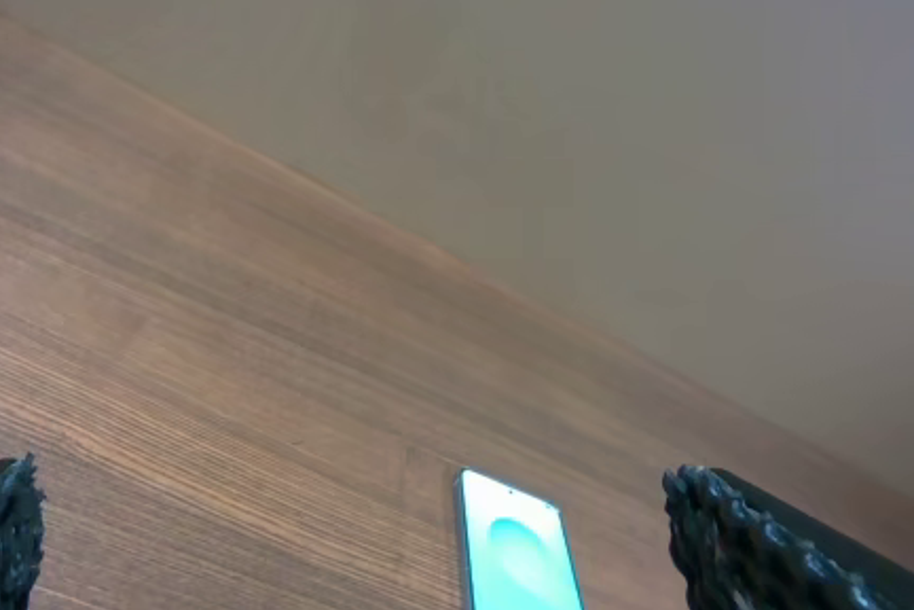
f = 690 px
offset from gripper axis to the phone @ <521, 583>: Right 7.8 centimetres, then down 22.9 centimetres.
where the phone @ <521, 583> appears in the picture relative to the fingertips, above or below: Below.
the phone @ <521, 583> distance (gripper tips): 29.4 centimetres.
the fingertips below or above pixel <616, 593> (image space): Above.
